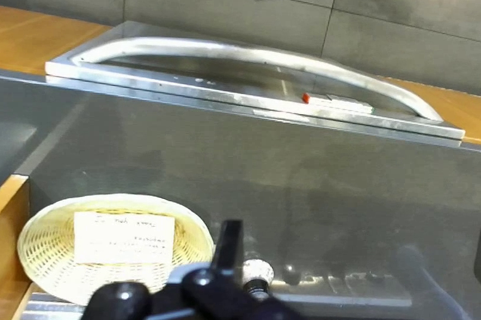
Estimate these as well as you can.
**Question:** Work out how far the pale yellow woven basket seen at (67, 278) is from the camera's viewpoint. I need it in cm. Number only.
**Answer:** 57.2

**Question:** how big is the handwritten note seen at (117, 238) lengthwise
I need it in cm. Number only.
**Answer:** 12.4

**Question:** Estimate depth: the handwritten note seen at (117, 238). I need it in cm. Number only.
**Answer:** 58.1

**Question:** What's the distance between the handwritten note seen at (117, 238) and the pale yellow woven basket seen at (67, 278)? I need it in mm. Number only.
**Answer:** 81

